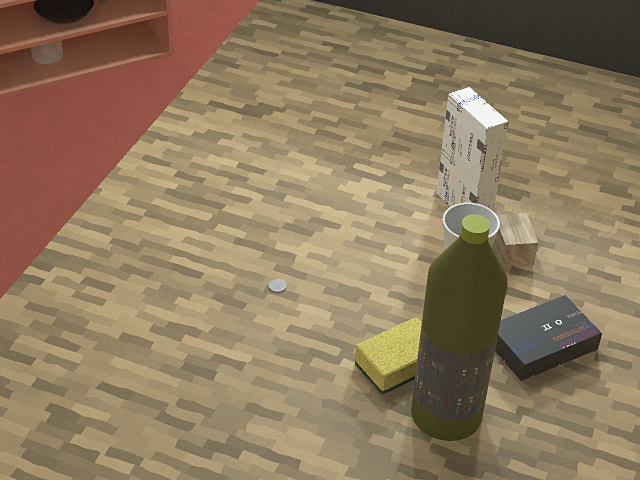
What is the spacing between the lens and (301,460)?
4.637ft

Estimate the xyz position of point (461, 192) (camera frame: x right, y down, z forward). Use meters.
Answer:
(0.204, -0.069, 1.722)

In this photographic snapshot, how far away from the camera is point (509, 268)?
5.480ft

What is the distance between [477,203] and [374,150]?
23.1cm

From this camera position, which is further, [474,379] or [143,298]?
[143,298]

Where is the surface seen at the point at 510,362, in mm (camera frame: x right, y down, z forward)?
(243, 156, 1524)

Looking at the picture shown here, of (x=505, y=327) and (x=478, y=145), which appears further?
(x=478, y=145)

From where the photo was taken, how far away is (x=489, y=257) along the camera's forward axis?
1.28m

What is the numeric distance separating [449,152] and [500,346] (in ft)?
1.06

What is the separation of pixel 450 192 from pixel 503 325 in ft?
0.91

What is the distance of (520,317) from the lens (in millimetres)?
1555

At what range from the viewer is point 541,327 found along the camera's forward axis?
1543 millimetres

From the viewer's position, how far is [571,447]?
1.44 m

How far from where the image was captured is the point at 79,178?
2.98 m

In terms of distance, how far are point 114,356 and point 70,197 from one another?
1.46m

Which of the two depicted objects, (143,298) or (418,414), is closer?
(418,414)

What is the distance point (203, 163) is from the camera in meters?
1.82
